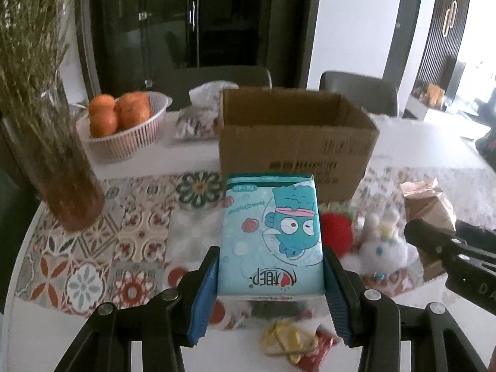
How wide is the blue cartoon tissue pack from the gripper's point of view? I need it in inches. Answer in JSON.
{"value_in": 1.8}
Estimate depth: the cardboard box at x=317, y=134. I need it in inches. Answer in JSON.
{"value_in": 11.4}
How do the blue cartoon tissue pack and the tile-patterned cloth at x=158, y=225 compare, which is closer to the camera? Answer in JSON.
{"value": "blue cartoon tissue pack"}
